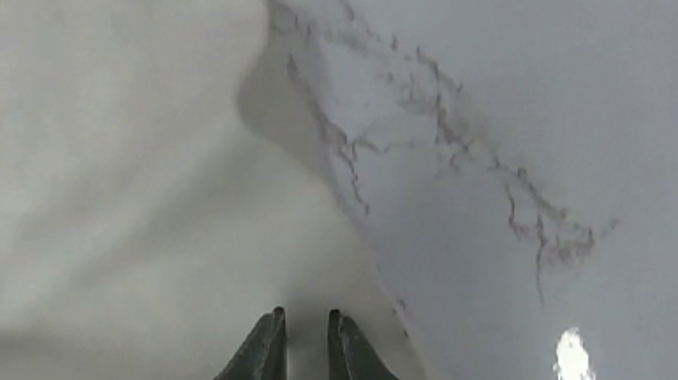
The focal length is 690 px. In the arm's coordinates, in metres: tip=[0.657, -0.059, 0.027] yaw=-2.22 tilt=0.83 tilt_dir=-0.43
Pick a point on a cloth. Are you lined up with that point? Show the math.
Cloth: at (30, 226)
Going straight down, the gripper lands at: (314, 327)
Error right in the picture ≈ -0.071 m
Error up in the picture ≈ 0.023 m
Picture right, in the arm's axes = (cos(yaw), sin(yaw)) = (cos(-2.22), sin(-2.22)) = (-0.605, -0.797)
Picture up, in the arm's axes = (-sin(yaw), cos(yaw)) = (0.797, -0.605)
Move = error right × picture right + error up × picture up = -0.071 × (-0.605, -0.797) + 0.023 × (0.797, -0.605) = (0.061, 0.043) m
New position = tip + move = (0.657, -0.059) + (0.061, 0.043) = (0.718, -0.016) m
Distance to move = √(0.061² + 0.043²) = 0.075 m
Lined up (within 0.02 m)? 0.075 ≥ 0.02, so no
